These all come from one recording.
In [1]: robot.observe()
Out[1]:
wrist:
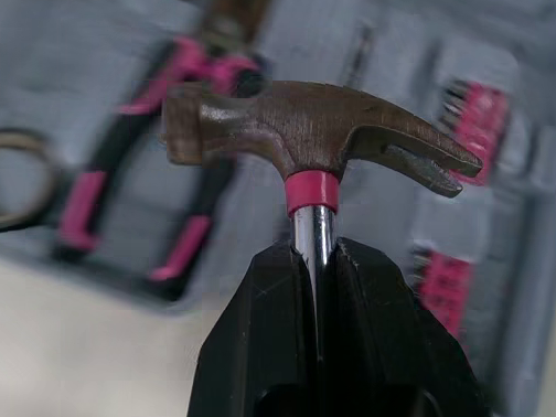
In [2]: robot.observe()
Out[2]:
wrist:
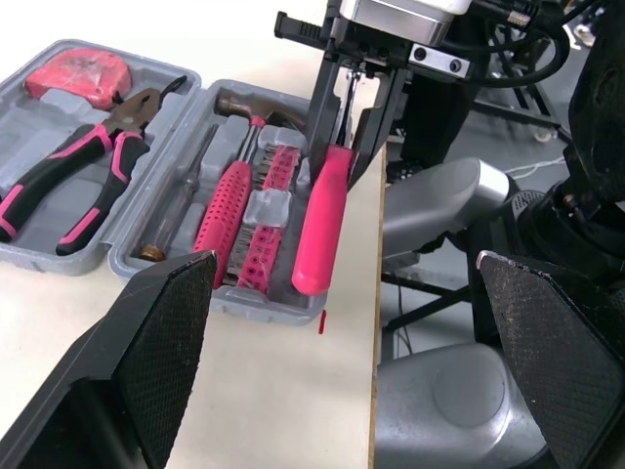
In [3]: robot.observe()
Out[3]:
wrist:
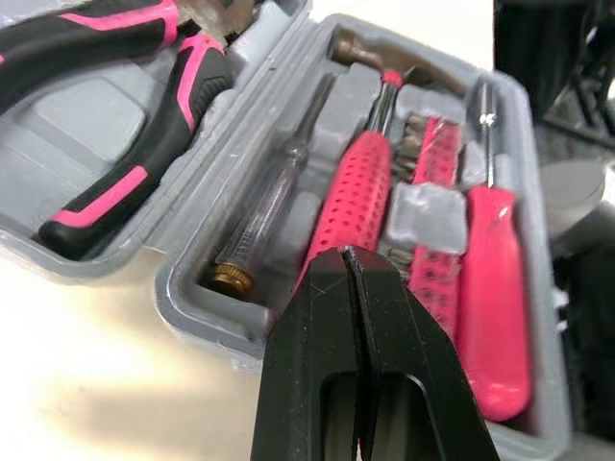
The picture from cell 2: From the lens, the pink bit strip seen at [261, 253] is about 231 mm away.
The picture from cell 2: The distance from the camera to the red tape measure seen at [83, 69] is 291 mm.
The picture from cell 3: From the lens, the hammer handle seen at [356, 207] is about 135 mm away.
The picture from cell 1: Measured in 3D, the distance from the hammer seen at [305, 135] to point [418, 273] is 100 mm.
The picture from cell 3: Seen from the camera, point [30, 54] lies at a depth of 112 mm.
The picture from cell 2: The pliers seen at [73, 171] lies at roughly 245 mm from the camera.
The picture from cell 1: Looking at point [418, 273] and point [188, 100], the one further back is point [418, 273].
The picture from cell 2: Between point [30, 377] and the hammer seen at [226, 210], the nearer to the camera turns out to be point [30, 377].
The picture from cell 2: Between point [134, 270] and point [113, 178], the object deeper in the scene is point [113, 178].
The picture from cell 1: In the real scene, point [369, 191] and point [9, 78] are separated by 157 mm, point to point.
